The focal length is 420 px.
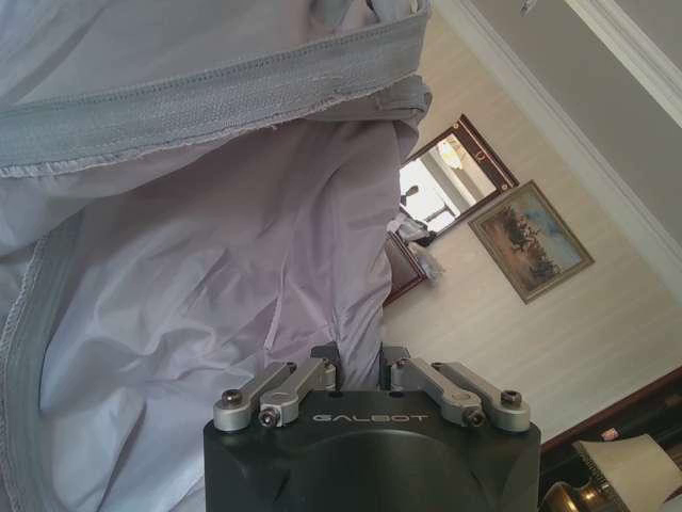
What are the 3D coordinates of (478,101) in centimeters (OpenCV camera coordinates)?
(123.4, -135.0, 356.2)

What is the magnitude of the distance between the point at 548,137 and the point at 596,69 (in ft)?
2.489

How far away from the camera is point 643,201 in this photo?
3171mm

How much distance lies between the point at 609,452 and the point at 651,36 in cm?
230.7

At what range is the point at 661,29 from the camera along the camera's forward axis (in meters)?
2.291

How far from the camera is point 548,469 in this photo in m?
3.081

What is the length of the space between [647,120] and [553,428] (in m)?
2.343

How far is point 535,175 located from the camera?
3424mm

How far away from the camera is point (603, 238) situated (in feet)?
10.751

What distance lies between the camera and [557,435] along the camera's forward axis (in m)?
3.255

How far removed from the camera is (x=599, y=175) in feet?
10.852

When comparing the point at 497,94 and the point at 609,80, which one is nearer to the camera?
the point at 609,80

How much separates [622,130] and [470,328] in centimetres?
181.2

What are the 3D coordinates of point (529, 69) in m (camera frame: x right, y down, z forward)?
(1.613, -1.575, 3.438)

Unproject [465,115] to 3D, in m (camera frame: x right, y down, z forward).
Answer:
(1.091, -1.205, 3.490)

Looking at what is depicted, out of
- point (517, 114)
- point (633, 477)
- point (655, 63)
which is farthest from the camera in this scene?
point (517, 114)

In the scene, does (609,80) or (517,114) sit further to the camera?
(517,114)

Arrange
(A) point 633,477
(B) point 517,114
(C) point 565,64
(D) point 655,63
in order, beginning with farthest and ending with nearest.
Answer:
(B) point 517,114 > (C) point 565,64 > (D) point 655,63 > (A) point 633,477

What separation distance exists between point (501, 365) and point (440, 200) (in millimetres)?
1464

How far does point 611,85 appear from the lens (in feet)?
8.731

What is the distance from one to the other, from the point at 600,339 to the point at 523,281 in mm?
725

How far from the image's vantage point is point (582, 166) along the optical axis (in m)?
3.341

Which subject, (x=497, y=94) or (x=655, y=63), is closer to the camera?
(x=655, y=63)
